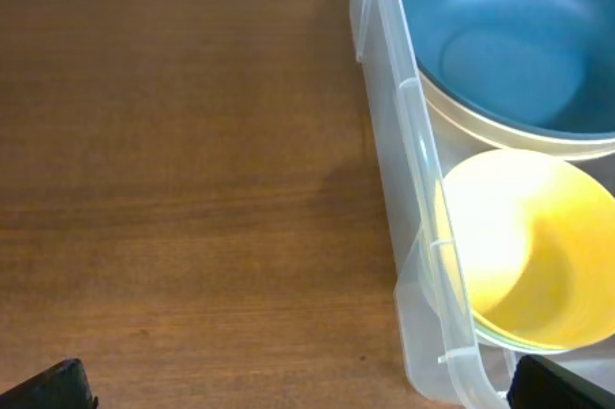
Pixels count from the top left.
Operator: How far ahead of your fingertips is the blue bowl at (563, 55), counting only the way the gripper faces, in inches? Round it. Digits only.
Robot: 13
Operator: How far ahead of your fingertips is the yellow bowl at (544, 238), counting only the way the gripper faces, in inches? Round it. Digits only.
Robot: 8
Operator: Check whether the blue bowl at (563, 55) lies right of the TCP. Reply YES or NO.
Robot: YES
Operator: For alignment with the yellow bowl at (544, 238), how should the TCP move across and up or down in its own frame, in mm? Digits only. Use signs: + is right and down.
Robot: 163, 67
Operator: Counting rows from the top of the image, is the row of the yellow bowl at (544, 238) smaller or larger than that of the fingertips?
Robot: smaller
